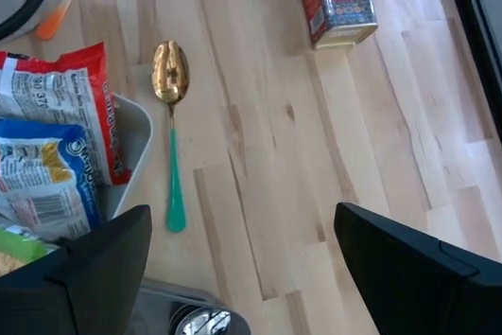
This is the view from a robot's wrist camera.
Is the green handle in the direction the gripper goes when it moves right in the camera image?
=> no
If the robot's leftward approach in the camera view was meant to end in line with the green handle, which error did it make, stopped short or overshot?
=> stopped short
